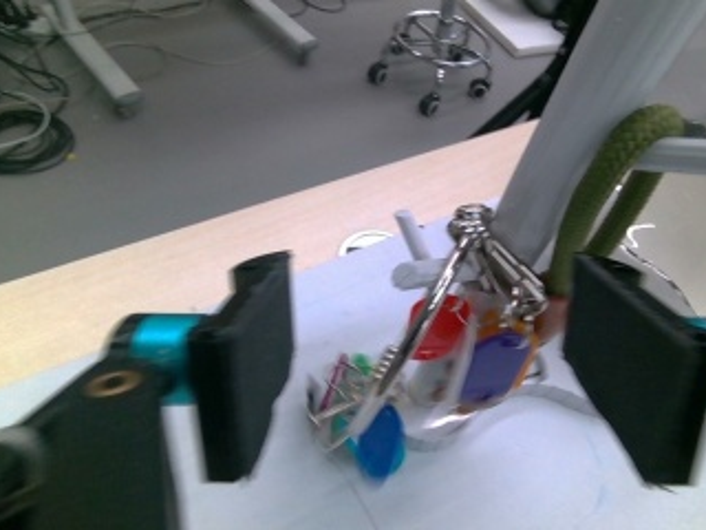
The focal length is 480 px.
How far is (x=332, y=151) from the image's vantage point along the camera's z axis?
4.373ft

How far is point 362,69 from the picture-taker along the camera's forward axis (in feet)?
5.179

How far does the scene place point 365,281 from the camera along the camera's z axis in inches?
12.19

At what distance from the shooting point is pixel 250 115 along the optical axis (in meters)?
1.377

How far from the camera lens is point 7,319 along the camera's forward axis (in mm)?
284

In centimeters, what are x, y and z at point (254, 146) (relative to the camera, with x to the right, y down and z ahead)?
(-26.2, -31.9, 130.4)

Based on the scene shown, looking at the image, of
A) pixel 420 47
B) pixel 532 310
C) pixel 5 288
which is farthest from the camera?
pixel 420 47

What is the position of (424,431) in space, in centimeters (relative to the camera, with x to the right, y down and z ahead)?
(3.8, 8.6, 24.6)

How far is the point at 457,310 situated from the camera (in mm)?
167

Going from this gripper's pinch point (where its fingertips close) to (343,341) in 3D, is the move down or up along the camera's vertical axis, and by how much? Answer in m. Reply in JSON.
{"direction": "down", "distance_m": 0.039}

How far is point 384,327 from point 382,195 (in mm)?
130

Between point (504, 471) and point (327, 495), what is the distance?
9.3 cm

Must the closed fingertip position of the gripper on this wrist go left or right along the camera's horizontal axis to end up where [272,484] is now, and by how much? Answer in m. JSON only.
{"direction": "left", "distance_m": 0.056}

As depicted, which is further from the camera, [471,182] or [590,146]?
[471,182]

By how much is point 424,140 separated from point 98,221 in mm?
885

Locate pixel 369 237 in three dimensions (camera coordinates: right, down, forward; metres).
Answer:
(0.013, -0.020, 0.353)

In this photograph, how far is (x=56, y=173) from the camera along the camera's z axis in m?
1.178

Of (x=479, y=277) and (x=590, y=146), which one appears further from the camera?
(x=479, y=277)

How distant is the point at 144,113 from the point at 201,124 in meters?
0.157

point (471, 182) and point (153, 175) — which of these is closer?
point (471, 182)

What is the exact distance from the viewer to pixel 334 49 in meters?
1.627

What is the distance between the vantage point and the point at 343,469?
241mm

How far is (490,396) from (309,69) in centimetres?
153.4

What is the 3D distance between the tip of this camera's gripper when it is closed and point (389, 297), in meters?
0.192

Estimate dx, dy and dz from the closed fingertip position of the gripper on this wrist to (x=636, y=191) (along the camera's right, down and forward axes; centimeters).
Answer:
(5.3, -2.5, 0.2)

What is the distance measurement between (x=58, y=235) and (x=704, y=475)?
1192 mm

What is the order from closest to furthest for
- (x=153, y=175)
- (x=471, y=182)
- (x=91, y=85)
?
(x=471, y=182) < (x=153, y=175) < (x=91, y=85)
